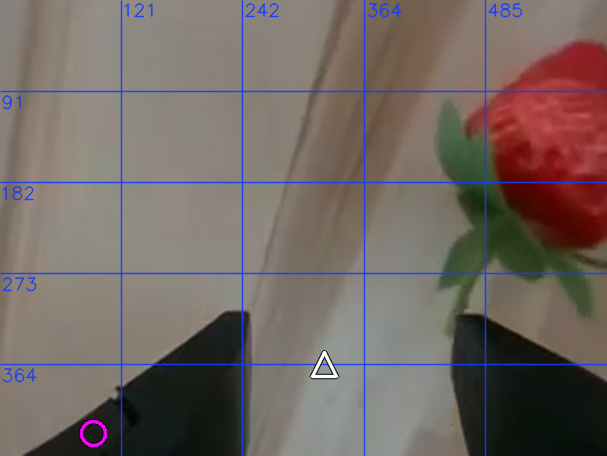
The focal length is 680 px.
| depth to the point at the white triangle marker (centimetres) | 15.5 |
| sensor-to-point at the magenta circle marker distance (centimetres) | 6.6 |
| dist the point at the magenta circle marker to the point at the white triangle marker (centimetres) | 9.3 |
